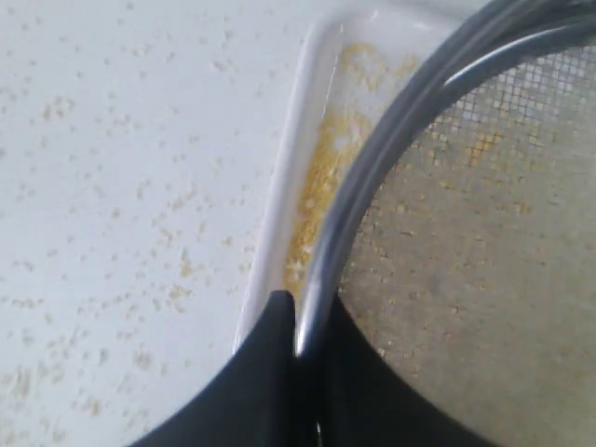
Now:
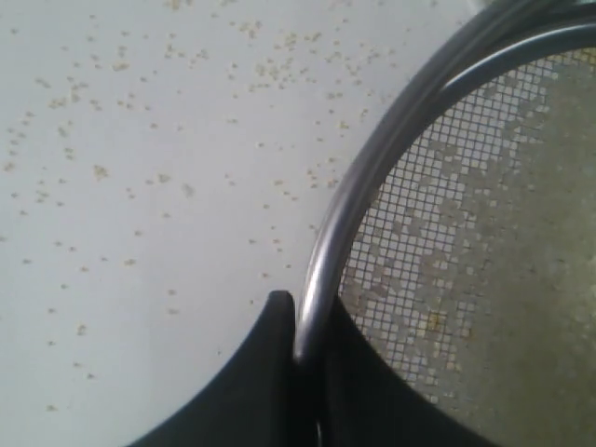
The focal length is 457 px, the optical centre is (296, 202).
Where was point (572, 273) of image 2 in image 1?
out of view
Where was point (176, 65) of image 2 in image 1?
out of view
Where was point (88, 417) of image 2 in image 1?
out of view
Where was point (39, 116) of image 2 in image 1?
out of view
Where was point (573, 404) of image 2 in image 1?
out of view
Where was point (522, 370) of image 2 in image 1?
out of view
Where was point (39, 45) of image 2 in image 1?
out of view
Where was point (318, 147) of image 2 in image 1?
out of view
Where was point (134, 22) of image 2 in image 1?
out of view
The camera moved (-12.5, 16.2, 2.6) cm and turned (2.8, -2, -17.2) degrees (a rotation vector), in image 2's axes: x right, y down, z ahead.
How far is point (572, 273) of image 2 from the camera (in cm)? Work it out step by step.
Match in image 1: out of view, so can't triangulate
Depth by eye ~ 18.4 cm
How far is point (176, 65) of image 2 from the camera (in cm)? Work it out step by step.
Match in image 1: out of view, so can't triangulate
Depth by eye ~ 17.4 cm
